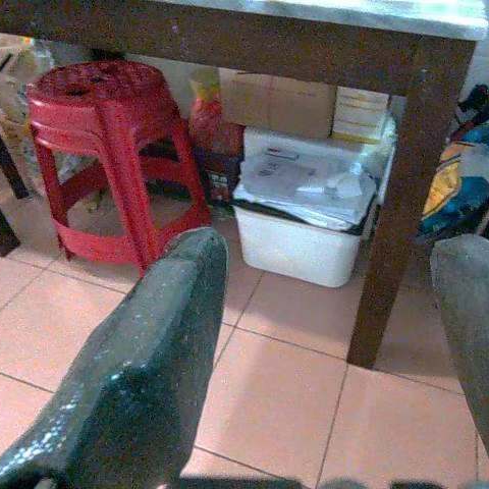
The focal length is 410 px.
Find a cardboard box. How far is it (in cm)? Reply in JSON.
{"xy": [277, 104], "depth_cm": 105.8}
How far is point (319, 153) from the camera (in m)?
1.07
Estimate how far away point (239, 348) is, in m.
0.95
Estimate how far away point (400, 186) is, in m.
0.60
